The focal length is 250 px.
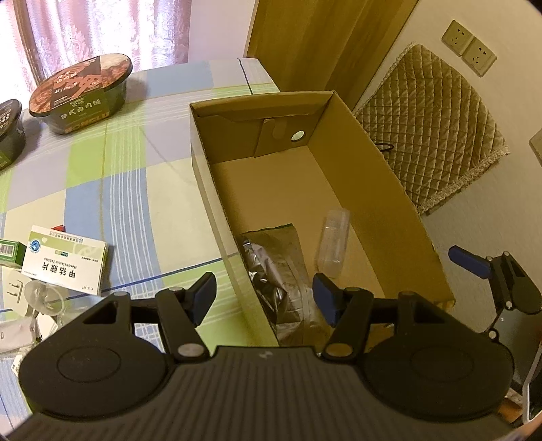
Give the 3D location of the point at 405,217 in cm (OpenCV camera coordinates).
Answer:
(18.5, -0.7, 30.2)

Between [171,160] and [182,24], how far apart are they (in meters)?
1.13

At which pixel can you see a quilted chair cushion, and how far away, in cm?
(433, 129), 55.0 cm

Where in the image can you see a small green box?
(10, 249)

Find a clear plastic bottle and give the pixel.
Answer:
(334, 241)

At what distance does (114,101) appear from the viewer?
378 mm

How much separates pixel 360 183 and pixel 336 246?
102mm

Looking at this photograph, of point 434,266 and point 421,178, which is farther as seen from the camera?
point 421,178

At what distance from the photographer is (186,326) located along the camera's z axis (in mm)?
72

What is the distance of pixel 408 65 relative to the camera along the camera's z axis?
21.60 inches

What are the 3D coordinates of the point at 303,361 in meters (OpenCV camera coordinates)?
(0.010, 0.036, 0.058)

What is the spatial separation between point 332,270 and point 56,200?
0.46m

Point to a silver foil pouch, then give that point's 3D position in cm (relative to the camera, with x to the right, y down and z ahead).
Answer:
[274,271], at (0.9, 5.7, 29.5)

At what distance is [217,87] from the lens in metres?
0.49

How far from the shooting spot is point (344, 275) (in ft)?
1.20

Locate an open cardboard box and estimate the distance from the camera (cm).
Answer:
(369, 189), 35.1 cm

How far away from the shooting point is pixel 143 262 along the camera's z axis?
317mm

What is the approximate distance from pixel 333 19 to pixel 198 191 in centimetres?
62.3

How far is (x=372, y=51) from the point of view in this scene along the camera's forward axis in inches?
26.47

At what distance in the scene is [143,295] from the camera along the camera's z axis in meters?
0.30

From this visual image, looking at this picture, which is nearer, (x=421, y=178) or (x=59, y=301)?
(x=59, y=301)

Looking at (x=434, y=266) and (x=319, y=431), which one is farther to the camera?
(x=434, y=266)
